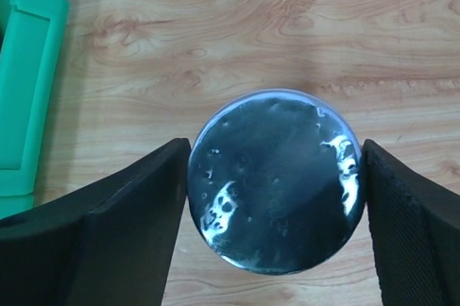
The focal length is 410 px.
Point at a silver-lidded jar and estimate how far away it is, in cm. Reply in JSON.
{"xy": [276, 191], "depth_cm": 12.4}
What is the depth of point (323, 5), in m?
0.28
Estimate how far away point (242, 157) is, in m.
0.12
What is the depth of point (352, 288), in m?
0.27
